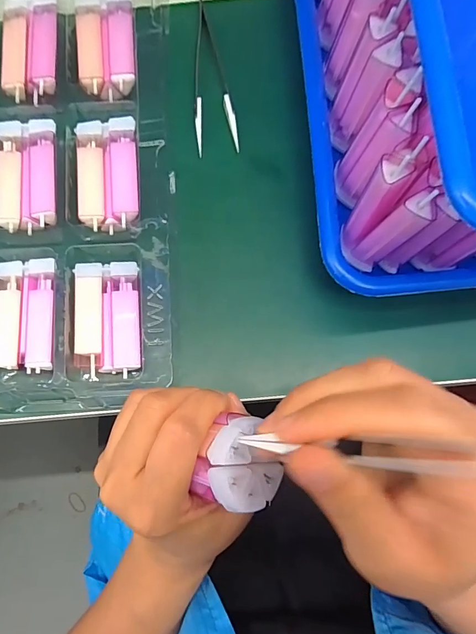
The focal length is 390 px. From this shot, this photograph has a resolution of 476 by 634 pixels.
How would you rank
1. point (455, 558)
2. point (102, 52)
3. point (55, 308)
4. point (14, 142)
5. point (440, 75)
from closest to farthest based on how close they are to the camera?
1. point (455, 558)
2. point (440, 75)
3. point (55, 308)
4. point (14, 142)
5. point (102, 52)

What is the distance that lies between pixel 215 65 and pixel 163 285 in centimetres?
17.4

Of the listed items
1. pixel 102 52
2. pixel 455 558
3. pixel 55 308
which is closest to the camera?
pixel 455 558

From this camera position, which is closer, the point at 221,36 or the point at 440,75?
the point at 440,75

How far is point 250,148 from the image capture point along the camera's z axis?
305mm

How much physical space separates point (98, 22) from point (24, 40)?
0.05 metres

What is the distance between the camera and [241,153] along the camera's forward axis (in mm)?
304

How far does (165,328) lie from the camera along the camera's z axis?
0.23m

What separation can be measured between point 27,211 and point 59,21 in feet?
0.44

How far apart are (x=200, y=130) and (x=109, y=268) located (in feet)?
0.40

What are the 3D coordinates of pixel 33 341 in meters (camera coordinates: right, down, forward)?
(-0.126, 0.017, 0.226)

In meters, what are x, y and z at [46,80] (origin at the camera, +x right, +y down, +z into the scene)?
(-0.133, -0.154, 0.285)

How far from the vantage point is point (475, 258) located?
0.976ft

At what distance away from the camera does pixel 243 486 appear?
0.499 ft

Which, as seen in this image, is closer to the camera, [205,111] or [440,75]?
[440,75]

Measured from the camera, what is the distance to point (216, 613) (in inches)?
8.02

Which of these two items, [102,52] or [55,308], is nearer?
[55,308]

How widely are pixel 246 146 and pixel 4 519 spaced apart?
112.1cm

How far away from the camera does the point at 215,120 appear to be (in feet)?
1.00

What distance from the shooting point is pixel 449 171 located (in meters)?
0.19

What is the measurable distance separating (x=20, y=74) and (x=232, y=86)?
14.8cm

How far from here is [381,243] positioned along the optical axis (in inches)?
9.67

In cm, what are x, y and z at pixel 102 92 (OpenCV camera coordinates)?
(-9.7, -14.9, 29.5)
